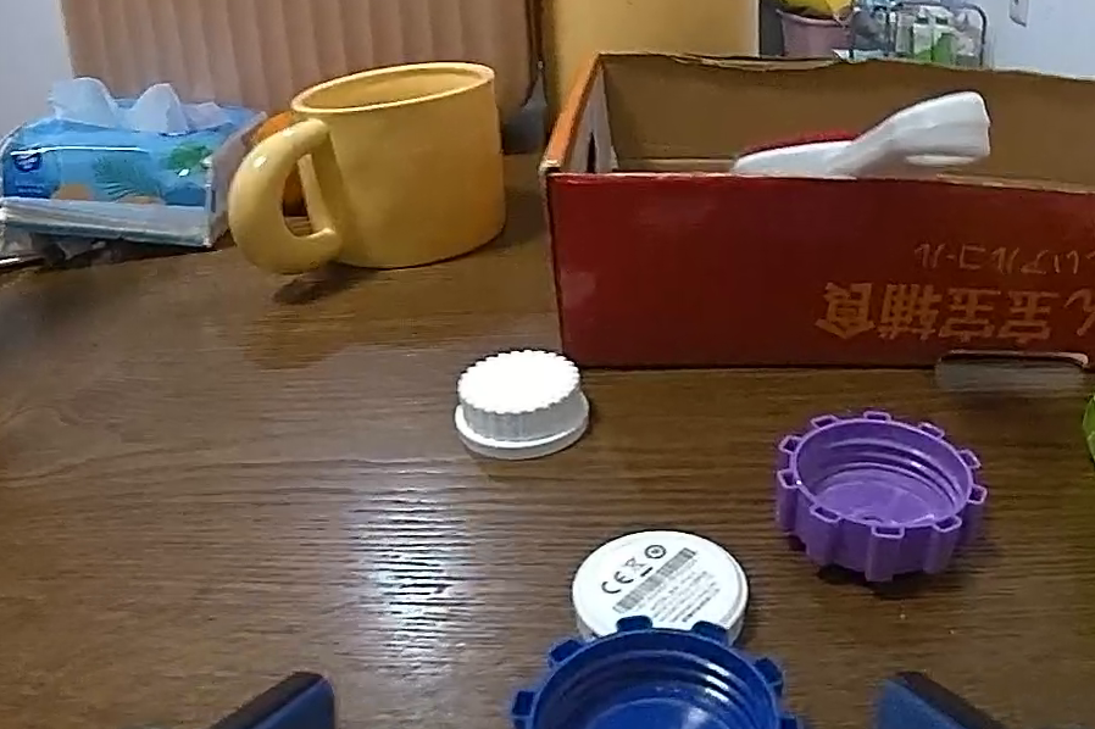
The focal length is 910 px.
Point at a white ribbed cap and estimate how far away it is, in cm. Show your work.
Pixel: (520, 402)
Edges: (456, 404), (589, 404)
Apparent span = 589 - 456 = 133 px
Real span ≈ 4.0 cm
Distance = focal length · real span / apparent span = 910 · 4.0 / 133 = 27.4 cm
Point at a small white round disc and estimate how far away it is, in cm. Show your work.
Pixel: (661, 584)
Edges: (572, 584), (747, 582)
Apparent span = √((747 - 572)² + (584 - 582)²) = 175 px
Real span ≈ 4.1 cm
Distance = focal length · real span / apparent span = 910 · 4.1 / 175 = 21.3 cm
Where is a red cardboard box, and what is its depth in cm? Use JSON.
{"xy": [955, 290], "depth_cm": 28.5}
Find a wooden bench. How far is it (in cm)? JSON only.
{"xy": [149, 499], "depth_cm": 26.3}
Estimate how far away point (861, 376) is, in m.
0.303
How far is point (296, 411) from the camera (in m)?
0.301
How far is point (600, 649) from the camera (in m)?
0.179
